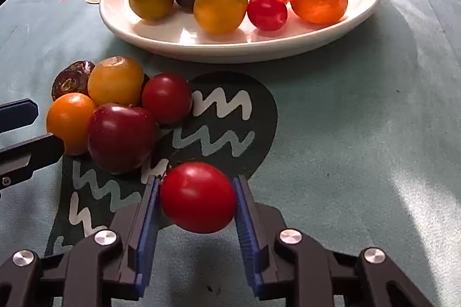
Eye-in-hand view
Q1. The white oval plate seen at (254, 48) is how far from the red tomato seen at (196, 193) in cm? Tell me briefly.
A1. Looks like 8.4 cm.

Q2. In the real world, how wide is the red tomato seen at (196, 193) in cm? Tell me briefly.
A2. Close to 3.0 cm.

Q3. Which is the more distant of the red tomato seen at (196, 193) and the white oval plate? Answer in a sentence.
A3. I'd go with the white oval plate.

